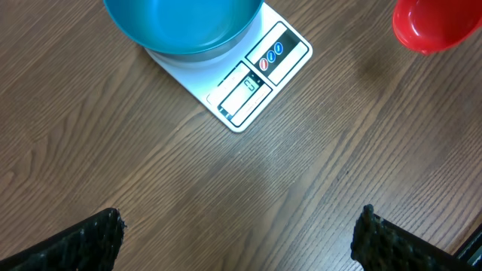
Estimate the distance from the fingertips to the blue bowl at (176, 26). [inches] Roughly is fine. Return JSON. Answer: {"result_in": 11}
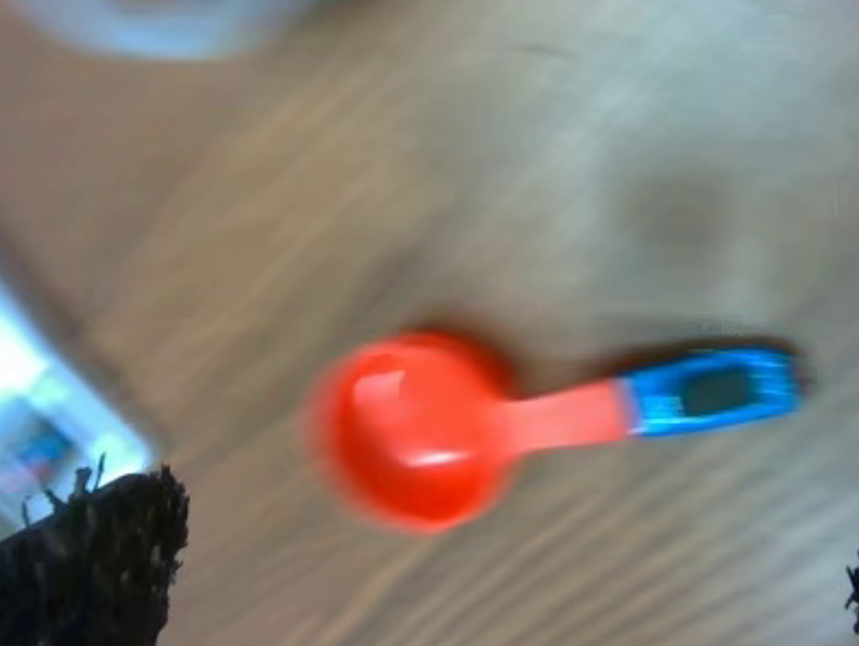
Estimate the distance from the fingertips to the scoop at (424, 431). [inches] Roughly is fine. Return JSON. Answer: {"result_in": 6}
